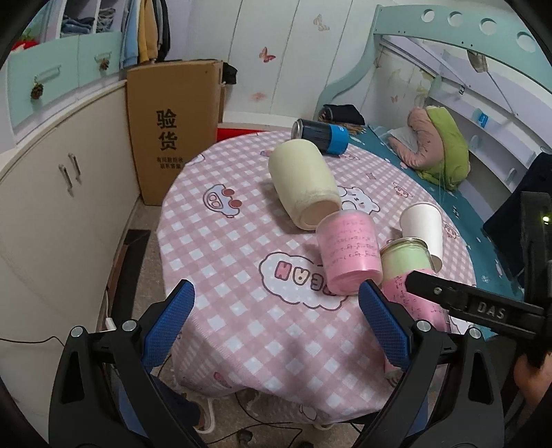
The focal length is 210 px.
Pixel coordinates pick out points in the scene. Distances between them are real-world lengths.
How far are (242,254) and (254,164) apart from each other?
188 mm

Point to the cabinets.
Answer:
(59, 193)

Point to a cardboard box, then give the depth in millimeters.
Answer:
[173,128], 861 millimeters

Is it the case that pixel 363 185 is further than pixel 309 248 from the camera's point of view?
Yes

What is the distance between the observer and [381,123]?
67.62 inches

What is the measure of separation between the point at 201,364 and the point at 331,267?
0.528ft

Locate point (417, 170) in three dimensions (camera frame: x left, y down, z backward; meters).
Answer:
(-1.047, -0.384, -1.282)

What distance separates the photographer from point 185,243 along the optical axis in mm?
214

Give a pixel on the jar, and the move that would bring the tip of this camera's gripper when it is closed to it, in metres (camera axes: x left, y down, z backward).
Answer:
(406, 258), offset (-0.128, 0.001, -0.048)

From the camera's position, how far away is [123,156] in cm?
81.8

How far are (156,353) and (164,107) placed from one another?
103.2 centimetres

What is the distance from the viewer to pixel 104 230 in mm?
705

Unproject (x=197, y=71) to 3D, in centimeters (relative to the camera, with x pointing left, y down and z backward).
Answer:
(33.7, -63.8, -68.7)

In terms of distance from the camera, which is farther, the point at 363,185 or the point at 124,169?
the point at 124,169

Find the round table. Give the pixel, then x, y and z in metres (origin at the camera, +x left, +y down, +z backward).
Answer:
(221, 248), at (0.059, 0.028, -0.219)

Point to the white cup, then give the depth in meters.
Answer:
(423, 229), 0.226 meters

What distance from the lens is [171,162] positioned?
0.99 m

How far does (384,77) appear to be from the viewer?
4.486 feet

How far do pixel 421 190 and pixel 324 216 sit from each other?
374 mm

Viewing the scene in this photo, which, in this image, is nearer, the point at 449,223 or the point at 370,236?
the point at 370,236

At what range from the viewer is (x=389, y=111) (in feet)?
5.31

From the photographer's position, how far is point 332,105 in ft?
4.71
